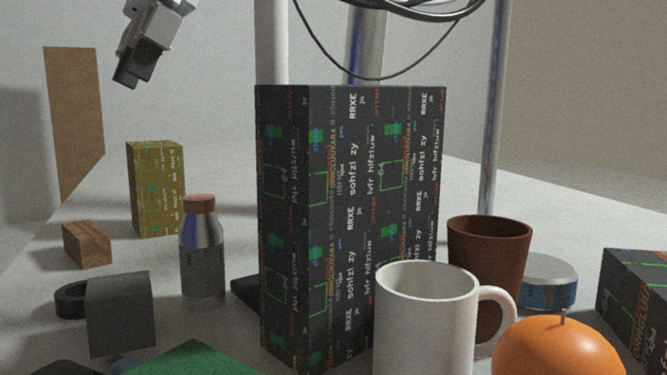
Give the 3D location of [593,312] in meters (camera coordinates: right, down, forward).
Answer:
(0.256, 0.123, 0.464)

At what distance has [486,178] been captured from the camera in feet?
2.082

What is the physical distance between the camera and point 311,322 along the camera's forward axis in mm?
342

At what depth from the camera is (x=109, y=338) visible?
0.379m

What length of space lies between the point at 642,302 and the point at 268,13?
387 mm

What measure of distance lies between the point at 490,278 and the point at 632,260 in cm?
16.0

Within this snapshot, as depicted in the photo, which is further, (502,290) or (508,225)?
(508,225)

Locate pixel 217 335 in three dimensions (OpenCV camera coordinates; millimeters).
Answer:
(-101, 130, 413)

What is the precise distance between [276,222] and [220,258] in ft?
0.431

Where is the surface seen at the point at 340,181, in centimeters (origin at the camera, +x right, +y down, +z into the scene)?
(0.5, -0.5, 33.7)

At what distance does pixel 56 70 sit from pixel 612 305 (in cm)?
275.0

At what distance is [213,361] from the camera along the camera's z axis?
0.311 meters

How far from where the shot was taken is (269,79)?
0.413 m

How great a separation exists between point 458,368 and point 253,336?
181 mm

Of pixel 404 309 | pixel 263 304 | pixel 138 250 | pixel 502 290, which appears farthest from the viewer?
pixel 138 250

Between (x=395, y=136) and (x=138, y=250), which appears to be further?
(x=138, y=250)

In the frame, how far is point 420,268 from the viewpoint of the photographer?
1.217 ft

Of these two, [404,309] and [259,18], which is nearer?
[404,309]

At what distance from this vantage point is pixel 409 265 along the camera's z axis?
14.56 inches

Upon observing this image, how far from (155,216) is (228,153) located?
0.800m

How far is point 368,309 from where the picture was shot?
1.259 ft

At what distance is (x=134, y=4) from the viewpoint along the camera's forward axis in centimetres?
47.0

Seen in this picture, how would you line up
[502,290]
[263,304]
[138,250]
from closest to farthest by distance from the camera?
[502,290] → [263,304] → [138,250]
